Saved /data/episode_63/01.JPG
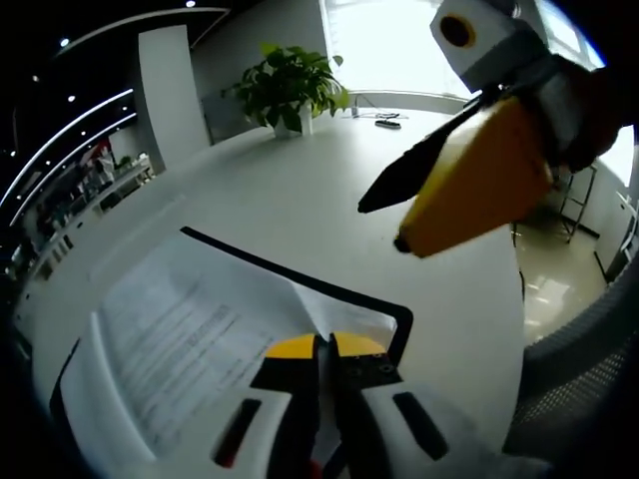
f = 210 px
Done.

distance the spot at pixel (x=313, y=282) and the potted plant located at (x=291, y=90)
Taking depth into account, the spot at pixel (x=313, y=282) and the potted plant located at (x=291, y=90) are 54.2 centimeters apart.
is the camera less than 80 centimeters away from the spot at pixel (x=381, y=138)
yes
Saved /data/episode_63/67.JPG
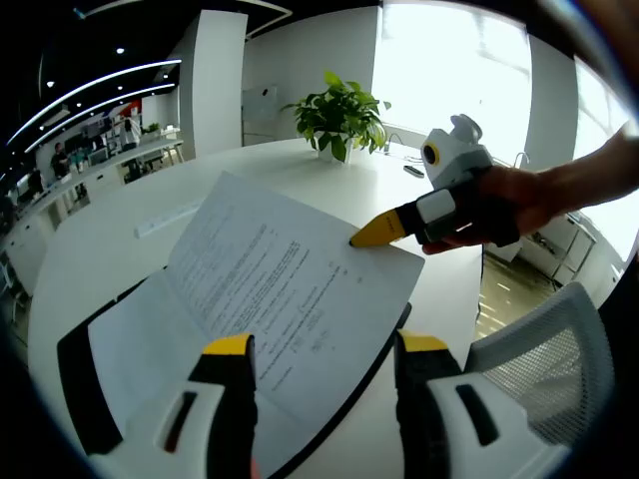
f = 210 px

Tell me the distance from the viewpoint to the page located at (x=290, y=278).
In this image, the depth of the page located at (x=290, y=278) is roughly 18.8 centimeters.
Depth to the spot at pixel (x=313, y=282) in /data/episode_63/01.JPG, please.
The camera is separated from the spot at pixel (x=313, y=282) in /data/episode_63/01.JPG by 16.5 centimeters.
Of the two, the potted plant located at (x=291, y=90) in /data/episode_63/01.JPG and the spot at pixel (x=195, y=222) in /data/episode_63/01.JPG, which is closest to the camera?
In the depth comparison of the potted plant located at (x=291, y=90) in /data/episode_63/01.JPG and the spot at pixel (x=195, y=222) in /data/episode_63/01.JPG, the closer one is the spot at pixel (x=195, y=222) in /data/episode_63/01.JPG.
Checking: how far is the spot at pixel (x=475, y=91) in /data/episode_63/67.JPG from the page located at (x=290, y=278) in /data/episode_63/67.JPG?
Measured point to point, the spot at pixel (x=475, y=91) in /data/episode_63/67.JPG and the page located at (x=290, y=278) in /data/episode_63/67.JPG are 249.5 centimeters apart.
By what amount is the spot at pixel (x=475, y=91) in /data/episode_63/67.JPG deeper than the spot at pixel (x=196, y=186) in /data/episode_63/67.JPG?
The depth gap between the spot at pixel (x=196, y=186) in /data/episode_63/67.JPG and the farther spot at pixel (x=475, y=91) in /data/episode_63/67.JPG is 76.4 centimeters.
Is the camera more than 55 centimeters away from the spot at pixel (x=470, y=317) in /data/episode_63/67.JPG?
no
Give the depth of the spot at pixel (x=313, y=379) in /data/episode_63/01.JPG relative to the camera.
The spot at pixel (x=313, y=379) in /data/episode_63/01.JPG sits 6.9 centimeters from the camera.
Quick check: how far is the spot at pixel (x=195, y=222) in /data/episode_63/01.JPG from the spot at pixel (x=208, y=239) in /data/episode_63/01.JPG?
Measured in 3D, the distance from the spot at pixel (x=195, y=222) in /data/episode_63/01.JPG to the spot at pixel (x=208, y=239) in /data/episode_63/01.JPG is 7.4 centimeters.
